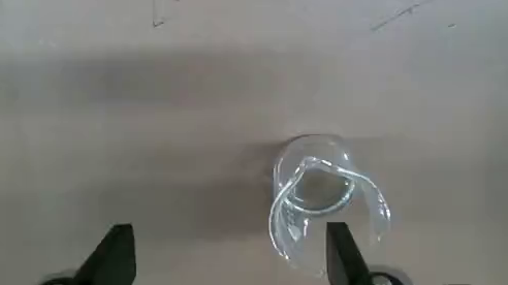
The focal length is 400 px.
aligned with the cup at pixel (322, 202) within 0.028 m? No.
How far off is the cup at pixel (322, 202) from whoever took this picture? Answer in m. It's roughly 0.228 m from the lens.
